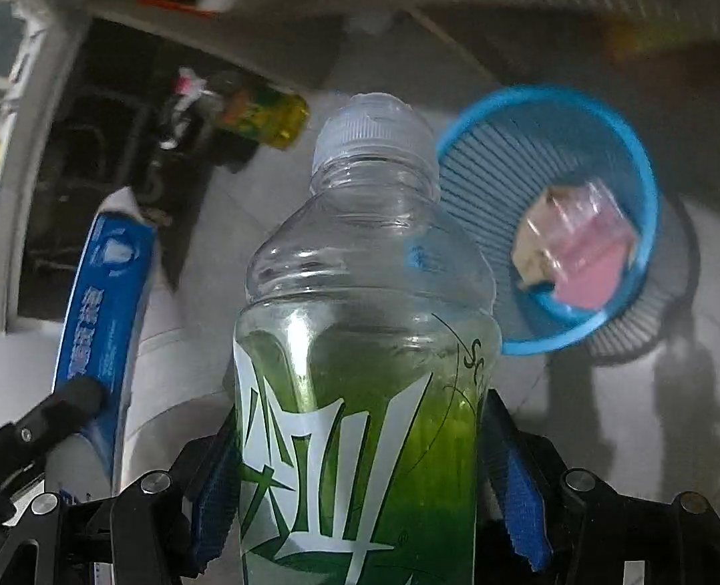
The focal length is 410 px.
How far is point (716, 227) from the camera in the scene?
35.4 cm

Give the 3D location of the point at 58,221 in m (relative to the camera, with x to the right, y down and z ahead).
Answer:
(-1.207, -0.290, 1.307)

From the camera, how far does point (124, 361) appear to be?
178mm

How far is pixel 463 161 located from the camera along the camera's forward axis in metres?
0.459

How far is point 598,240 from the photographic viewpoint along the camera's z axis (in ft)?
1.477

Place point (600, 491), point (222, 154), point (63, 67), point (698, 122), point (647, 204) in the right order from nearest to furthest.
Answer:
point (600, 491) → point (647, 204) → point (698, 122) → point (63, 67) → point (222, 154)

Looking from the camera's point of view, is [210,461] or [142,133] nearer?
[210,461]

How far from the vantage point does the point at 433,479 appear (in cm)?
8.5

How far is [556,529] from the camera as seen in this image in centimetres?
6.5

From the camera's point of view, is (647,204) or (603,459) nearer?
(647,204)

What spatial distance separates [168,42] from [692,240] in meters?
1.551

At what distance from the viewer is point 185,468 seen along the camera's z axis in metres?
0.085

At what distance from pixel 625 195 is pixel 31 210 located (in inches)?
58.39

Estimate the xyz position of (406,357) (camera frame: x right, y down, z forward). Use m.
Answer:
(0.010, 0.014, 0.089)

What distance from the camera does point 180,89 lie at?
0.900 metres

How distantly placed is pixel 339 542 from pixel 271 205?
3.581 feet

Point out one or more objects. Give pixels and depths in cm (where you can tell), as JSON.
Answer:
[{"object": "yellow-green oil bottle", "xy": [267, 115], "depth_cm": 99.9}, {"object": "blue mesh trash basket", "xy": [621, 175]}, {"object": "green label", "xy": [361, 396], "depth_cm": 8.7}]

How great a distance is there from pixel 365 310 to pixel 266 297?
0.087ft
